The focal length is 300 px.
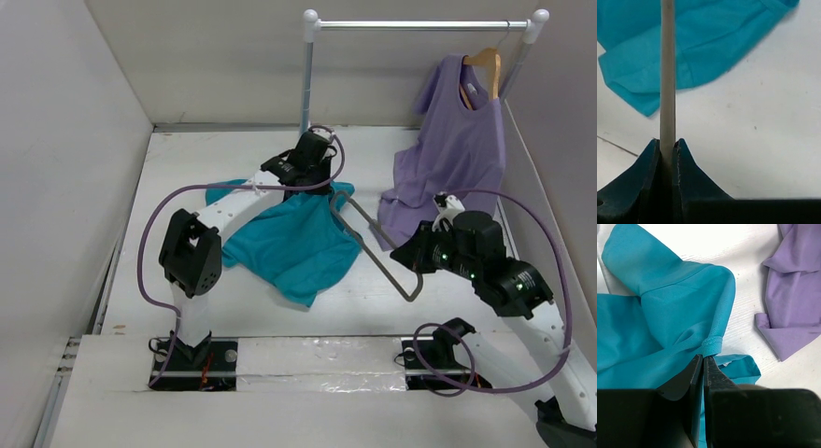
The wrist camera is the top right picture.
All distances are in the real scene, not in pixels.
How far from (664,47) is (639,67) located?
27.9 centimetres

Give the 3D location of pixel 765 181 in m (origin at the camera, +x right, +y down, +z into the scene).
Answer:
(0.067, 0.083, 0.369)

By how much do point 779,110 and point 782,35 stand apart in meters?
0.09

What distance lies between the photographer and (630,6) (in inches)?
16.72

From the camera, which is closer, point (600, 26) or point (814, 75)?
point (814, 75)

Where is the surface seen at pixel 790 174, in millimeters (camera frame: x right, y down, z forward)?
(93, 71, 355)

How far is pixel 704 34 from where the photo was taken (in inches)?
14.27

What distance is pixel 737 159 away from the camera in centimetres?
38.3

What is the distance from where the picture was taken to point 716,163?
1.300ft

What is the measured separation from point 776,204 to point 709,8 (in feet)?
1.15

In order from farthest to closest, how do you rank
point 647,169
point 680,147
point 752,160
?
point 752,160, point 680,147, point 647,169

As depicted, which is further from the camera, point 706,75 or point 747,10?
point 706,75

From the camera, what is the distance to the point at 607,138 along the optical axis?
1.584 ft

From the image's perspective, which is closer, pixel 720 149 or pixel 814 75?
pixel 814 75

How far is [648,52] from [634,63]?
0.03m

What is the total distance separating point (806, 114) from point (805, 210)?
327 mm

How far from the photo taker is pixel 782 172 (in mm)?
359

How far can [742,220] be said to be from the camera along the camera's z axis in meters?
0.03

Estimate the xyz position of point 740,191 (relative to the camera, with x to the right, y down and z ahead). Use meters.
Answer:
(0.038, 0.099, 0.382)

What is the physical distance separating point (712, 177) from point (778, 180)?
85 mm

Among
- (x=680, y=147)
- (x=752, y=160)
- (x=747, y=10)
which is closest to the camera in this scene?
(x=680, y=147)

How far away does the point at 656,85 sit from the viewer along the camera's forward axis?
0.40 m

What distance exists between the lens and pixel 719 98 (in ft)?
1.28
